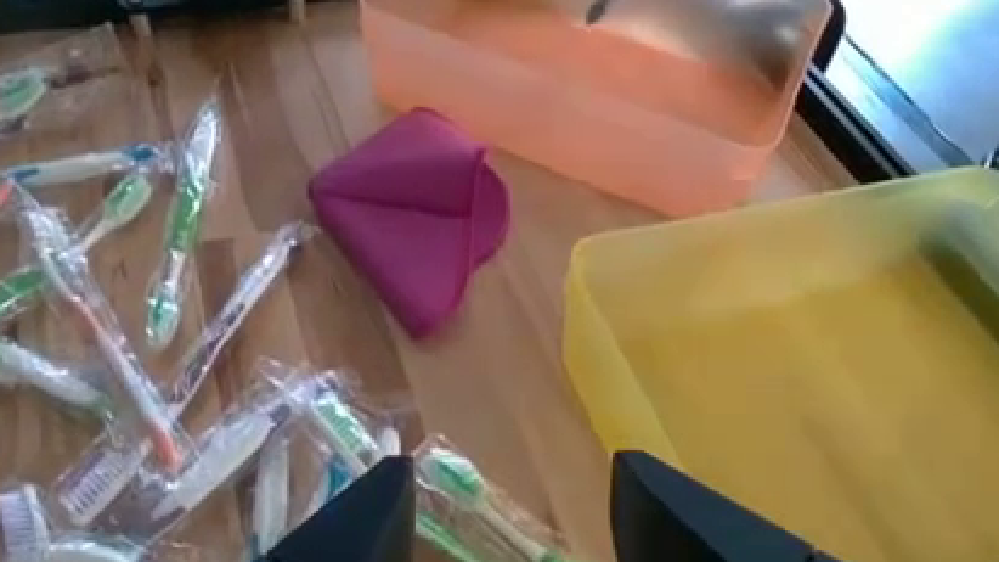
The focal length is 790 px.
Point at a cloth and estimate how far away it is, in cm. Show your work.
Location: (416, 205)
Opposite edges: (358, 269), (489, 163)
Apparent size = sqrt((489 - 358)^2 + (269 - 163)^2) = 169 px
Physical size: about 9.5 cm
Distance from the camera = focal length * physical size / apparent size = 790 * 9.5 / 169 = 44.4 cm
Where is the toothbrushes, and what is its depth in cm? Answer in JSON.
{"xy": [71, 395], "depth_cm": 34.2}
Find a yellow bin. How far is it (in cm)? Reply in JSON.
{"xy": [873, 371], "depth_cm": 39.9}
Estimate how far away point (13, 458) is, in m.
0.34
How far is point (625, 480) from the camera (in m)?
0.10
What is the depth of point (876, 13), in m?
2.39
